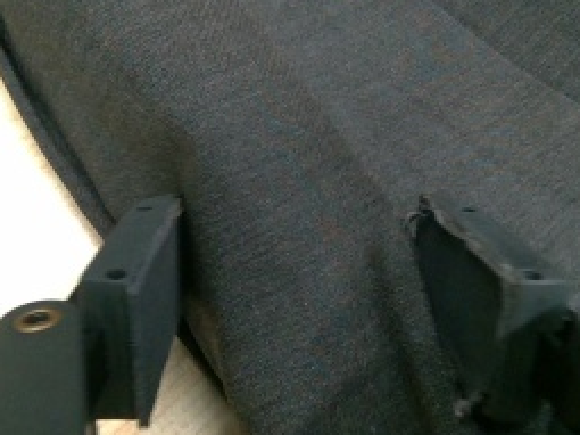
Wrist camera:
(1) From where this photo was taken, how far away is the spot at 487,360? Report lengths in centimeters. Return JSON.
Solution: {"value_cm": 7.8}
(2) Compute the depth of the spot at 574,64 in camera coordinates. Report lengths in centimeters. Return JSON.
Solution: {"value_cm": 19.6}
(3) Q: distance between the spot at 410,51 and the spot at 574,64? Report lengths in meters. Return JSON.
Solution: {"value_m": 0.065}
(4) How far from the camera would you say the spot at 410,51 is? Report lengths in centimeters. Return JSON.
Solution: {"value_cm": 19.0}
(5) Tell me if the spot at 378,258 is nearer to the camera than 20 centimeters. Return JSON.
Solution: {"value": true}
